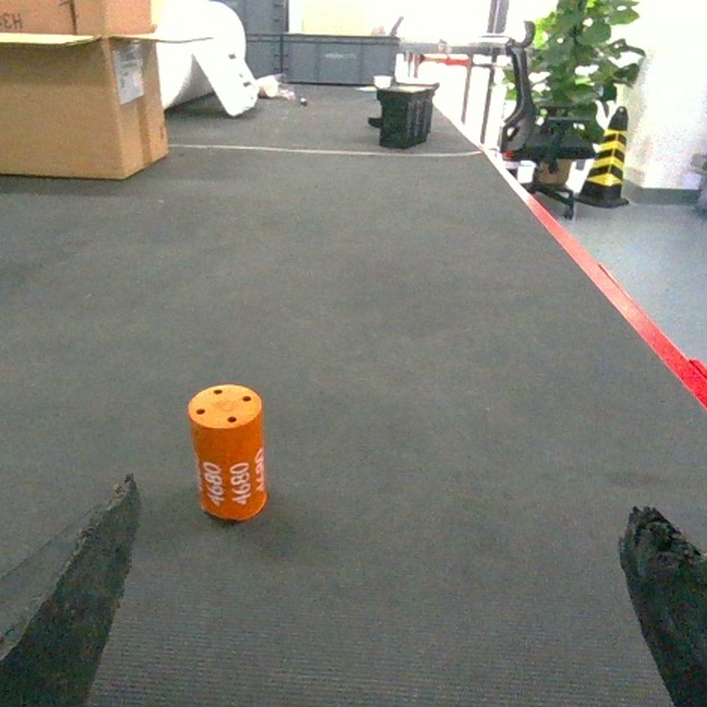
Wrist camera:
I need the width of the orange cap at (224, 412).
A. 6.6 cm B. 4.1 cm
B.

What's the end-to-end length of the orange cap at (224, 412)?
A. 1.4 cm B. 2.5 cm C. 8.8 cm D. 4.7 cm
C.

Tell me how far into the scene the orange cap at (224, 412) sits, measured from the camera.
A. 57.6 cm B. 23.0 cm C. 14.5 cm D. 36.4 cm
D.

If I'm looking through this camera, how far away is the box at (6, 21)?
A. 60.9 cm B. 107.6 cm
B.

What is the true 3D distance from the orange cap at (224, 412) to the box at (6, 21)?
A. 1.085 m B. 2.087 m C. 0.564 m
A.

